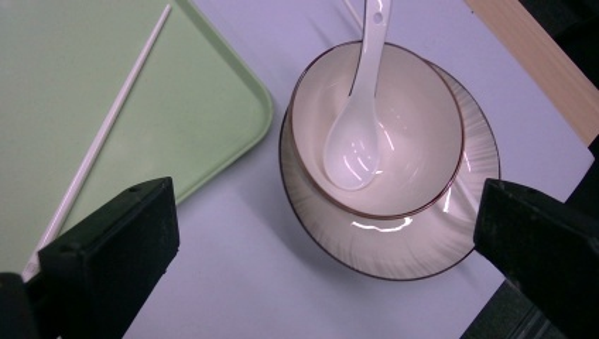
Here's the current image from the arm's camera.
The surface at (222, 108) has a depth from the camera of 245 mm.
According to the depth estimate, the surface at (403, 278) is 214 mm from the camera.
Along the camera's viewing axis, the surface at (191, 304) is 213 mm out.
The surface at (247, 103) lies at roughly 249 mm from the camera.
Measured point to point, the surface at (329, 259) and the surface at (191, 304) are 105 mm apart.
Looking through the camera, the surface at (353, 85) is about 207 mm away.
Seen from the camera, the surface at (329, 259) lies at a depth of 238 mm.
